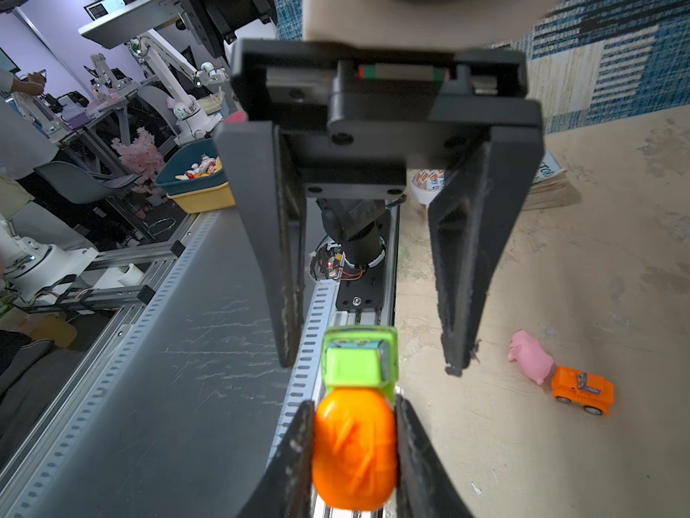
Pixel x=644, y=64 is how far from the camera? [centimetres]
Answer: 48.1
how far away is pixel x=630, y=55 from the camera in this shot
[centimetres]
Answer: 47.7
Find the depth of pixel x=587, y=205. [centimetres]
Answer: 40.0
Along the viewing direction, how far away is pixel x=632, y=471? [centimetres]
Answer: 23.1
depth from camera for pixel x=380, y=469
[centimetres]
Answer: 7.9
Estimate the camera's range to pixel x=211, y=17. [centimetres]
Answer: 31.8
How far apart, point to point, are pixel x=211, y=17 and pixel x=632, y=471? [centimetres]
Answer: 56.3
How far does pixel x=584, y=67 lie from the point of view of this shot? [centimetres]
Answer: 50.1
